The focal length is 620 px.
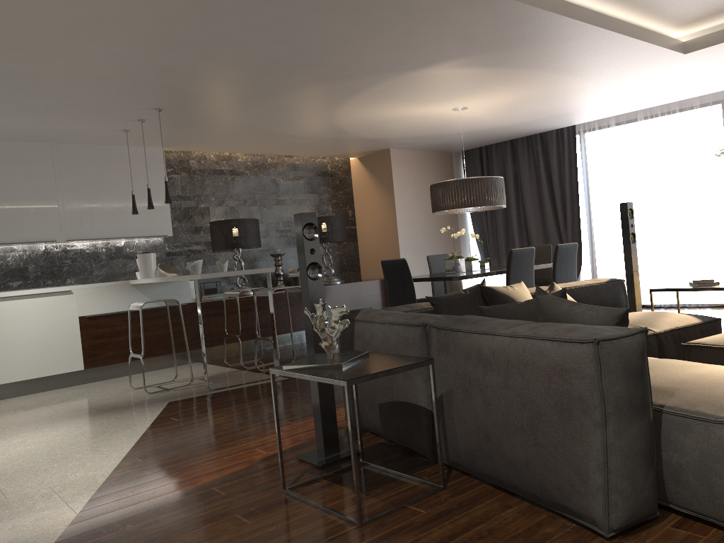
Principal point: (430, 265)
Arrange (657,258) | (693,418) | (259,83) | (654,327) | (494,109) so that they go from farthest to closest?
(657,258) > (494,109) > (259,83) > (654,327) > (693,418)

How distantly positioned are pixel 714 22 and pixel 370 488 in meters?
4.68

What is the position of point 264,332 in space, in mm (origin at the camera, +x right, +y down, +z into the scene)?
(-2027, 820, 7578)

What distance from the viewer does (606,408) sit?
205 cm

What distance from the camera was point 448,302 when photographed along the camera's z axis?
3868mm

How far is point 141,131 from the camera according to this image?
20.7 ft

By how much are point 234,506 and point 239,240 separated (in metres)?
5.24

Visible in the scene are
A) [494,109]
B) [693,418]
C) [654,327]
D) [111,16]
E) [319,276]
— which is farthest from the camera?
[494,109]

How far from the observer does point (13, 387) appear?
5.87 meters

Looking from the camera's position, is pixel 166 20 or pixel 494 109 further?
pixel 494 109

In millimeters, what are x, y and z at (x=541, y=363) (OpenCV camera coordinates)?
(400, 353, 2247)

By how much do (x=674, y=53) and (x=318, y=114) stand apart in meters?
3.39

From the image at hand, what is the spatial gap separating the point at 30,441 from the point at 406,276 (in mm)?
3174

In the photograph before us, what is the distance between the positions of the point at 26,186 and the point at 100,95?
2.01m

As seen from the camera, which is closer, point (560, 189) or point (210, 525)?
point (210, 525)

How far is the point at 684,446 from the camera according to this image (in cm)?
211

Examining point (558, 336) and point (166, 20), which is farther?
point (166, 20)

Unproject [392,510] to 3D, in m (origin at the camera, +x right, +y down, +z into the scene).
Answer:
(-0.15, 0.96, 2.45)

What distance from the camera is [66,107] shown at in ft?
17.2

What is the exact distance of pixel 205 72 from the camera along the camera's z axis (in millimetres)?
4648

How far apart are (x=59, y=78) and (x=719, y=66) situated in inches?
220

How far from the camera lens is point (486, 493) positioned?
8.39 feet

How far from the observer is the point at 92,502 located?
288 centimetres
